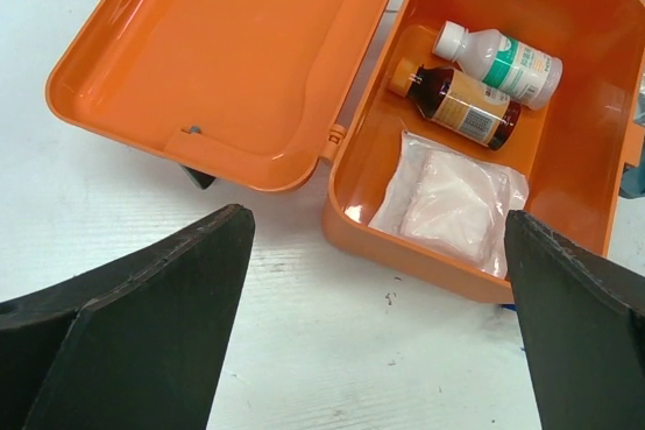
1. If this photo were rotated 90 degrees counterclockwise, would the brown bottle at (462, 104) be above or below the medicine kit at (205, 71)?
Above.
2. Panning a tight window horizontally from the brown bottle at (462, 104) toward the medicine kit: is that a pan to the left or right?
Left.
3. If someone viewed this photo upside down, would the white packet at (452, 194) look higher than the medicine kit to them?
Yes.
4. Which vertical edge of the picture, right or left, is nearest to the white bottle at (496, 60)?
Right.
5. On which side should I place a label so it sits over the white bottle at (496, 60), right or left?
Right.
